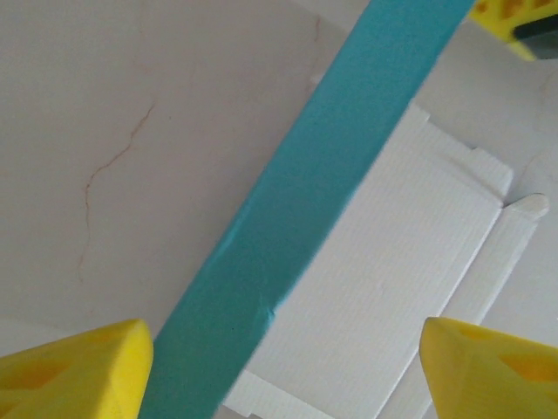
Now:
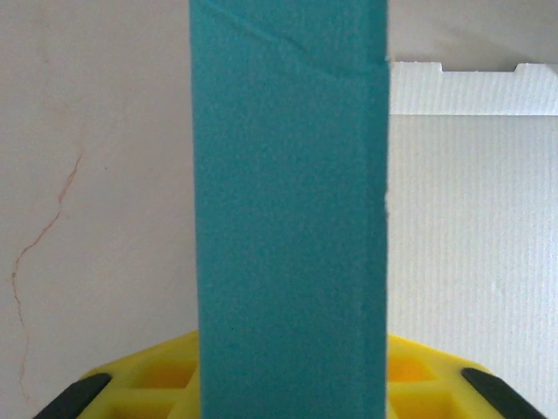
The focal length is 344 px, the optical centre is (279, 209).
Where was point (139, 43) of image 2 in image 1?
[211, 29]
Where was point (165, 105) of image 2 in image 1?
[222, 78]
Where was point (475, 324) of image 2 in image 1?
[429, 286]
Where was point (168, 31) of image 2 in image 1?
[234, 24]
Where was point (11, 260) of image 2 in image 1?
[88, 175]
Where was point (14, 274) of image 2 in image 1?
[88, 185]
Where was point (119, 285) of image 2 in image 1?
[165, 207]
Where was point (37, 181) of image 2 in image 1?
[118, 118]
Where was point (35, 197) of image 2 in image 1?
[114, 130]
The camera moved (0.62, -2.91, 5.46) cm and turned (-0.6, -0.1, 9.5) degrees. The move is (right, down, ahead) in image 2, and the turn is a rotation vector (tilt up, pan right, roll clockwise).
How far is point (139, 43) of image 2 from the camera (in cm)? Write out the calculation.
Same point in image 1: (211, 29)
Lens distortion: small
With the camera's turn undone = (211, 29) rotated by (0.6, 0.1, -9.5) degrees = (182, 38)
Parallax in x = 182 - 139 = 43 px
Pixels from centre = 182 - 279 = -97 px
Depth = (focal length * move right - pixels from centre * move ahead) / parallax = (344 * 0.62 - (-97) * 5.46) / 43 = (213.28 - (-529.62)) / 43 = 742.9 / 43 = 17.3 cm
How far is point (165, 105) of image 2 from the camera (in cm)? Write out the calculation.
Same point in image 1: (222, 78)
Lens distortion: small
With the camera's turn undone = (222, 78) rotated by (0.6, 0.1, -9.5) degrees = (201, 85)
Parallax in x = 201 - 165 = 36 px
Pixels from centre = 201 - 279 = -78 px
Depth = (focal length * move right - pixels from centre * move ahead) / parallax = (344 * 0.62 - (-78) * 5.46) / 36 = (213.28 - (-425.88)) / 36 = 639.16 / 36 = 17.8 cm
